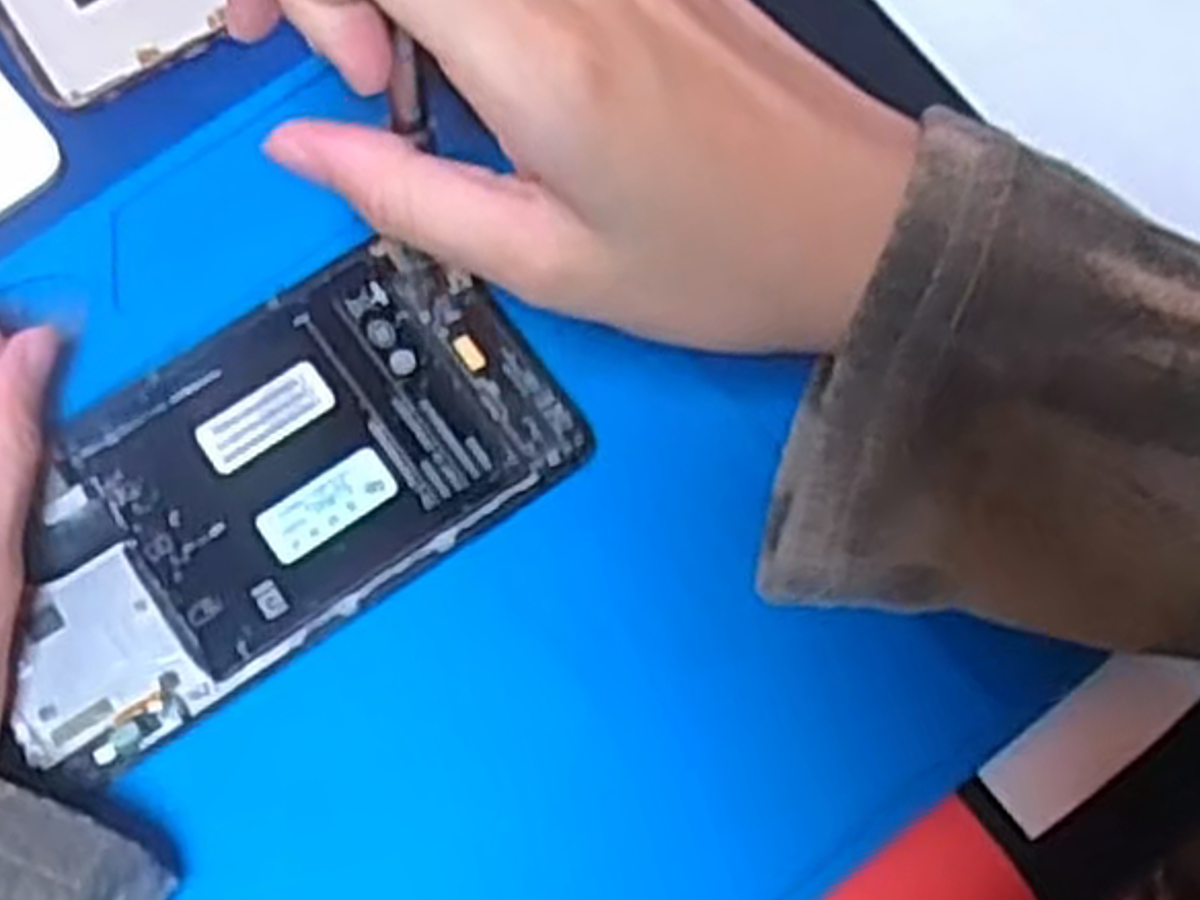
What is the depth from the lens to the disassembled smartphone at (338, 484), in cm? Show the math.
Opposite edges: (11, 741), (556, 382)
Physical span across the view ≈ 14.6 cm
Apparent span = sqrt((556 - 11)^2 + (741 - 382)^2) = 653 px
Focal length ≈ 1530 px
Distance = focal length * physical span / apparent span = 1530 * 14.6 / 653 = 34.2 cm
